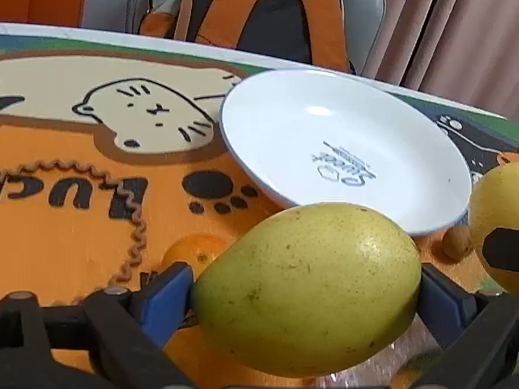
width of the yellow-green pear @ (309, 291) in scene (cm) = 7.0
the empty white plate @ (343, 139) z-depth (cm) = 38.9
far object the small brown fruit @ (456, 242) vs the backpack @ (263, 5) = backpack
